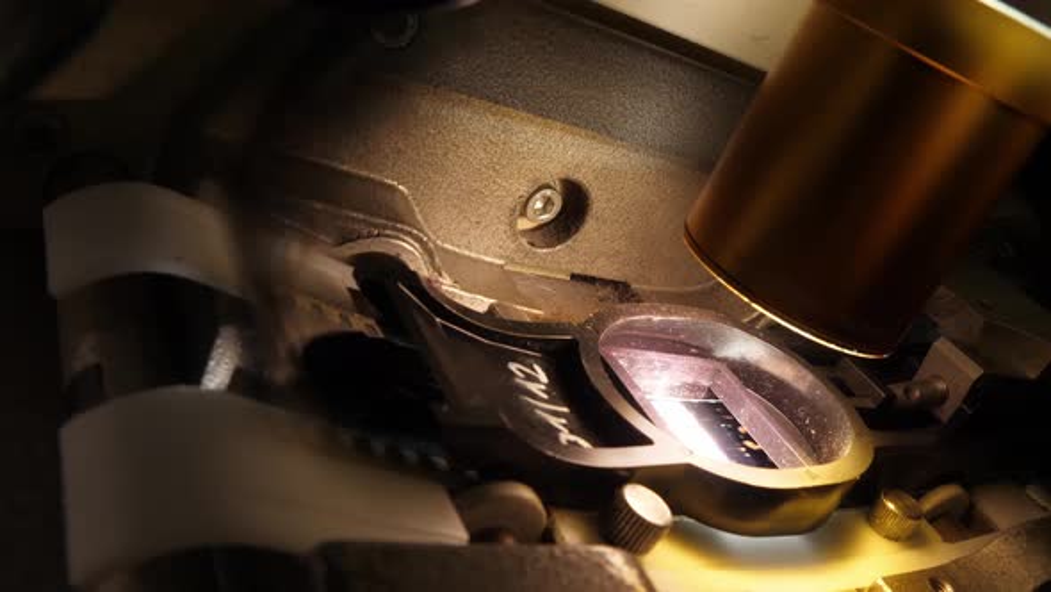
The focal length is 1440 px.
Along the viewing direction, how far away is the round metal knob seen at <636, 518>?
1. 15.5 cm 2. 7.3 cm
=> 1
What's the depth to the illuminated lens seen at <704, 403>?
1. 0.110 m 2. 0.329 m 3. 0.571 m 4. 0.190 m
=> 4
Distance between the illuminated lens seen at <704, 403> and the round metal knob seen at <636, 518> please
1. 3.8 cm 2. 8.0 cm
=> 1
